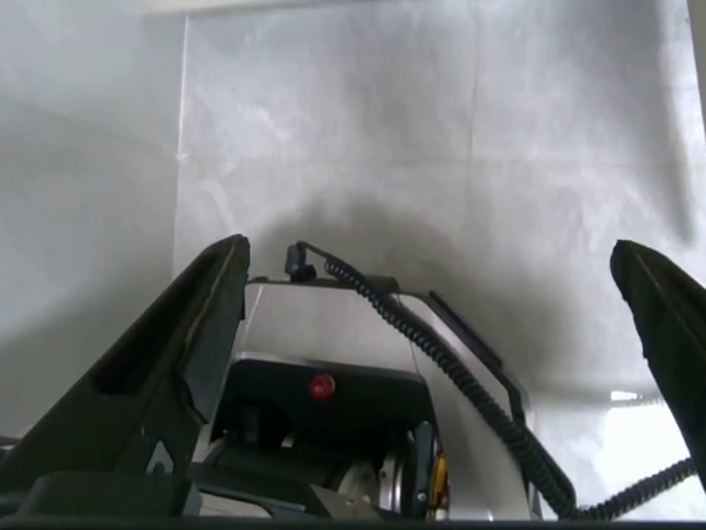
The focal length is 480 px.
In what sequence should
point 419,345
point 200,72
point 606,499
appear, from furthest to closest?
point 200,72
point 606,499
point 419,345

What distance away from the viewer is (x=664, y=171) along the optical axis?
662 millimetres

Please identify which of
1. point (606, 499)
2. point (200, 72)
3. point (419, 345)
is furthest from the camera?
point (200, 72)

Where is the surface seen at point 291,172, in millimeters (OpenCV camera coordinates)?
(-109, -166, 887)

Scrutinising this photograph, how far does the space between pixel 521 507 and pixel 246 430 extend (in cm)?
33.9

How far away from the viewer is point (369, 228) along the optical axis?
0.833 metres

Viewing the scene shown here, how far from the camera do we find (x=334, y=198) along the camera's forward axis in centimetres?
85.7

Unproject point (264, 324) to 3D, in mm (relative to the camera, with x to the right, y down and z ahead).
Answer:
(-108, 73, 607)

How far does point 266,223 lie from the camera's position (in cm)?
90.7

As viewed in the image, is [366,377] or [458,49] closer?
[366,377]

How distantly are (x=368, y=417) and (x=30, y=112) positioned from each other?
0.630 metres

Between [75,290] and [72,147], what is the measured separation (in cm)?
22.3

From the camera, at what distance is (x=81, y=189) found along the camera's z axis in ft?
2.633

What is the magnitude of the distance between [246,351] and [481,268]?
1.252ft

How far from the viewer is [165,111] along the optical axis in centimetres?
93.8

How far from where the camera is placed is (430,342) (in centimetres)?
52.0

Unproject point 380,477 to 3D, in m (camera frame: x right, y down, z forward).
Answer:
(0.031, 0.240, 0.545)

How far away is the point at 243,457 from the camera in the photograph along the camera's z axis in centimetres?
57.0

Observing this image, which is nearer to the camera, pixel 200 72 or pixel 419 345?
pixel 419 345

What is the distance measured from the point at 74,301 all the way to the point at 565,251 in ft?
2.545

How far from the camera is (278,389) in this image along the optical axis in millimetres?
603
